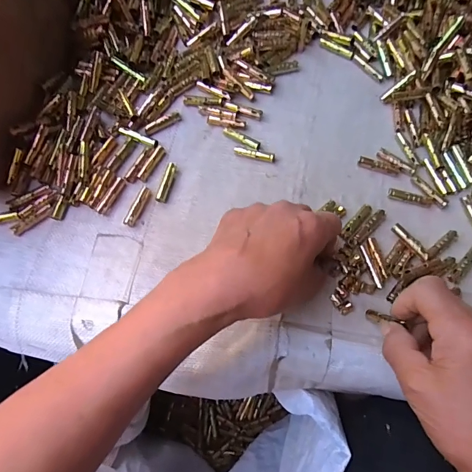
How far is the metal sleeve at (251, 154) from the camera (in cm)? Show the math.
Edge pixels: (233, 150), (275, 158)
True size ≈ 4.1 cm
Size in pixels = √((275 - 233)² + (158 - 150)²) = 43 px
Focal length ≈ 370 px
Depth = focal length × true size / size in pixels = 370 × 4.1 / 43 = 35.3 cm
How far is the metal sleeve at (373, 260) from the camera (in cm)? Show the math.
Edge pixels: (364, 242), (382, 287)
True size ≈ 4.2 cm
Size in pixels = √((382 - 364)² + (287 - 242)²) = 48 px
Depth = focal length × true size / size in pixels = 370 × 4.2 / 48 = 32.4 cm
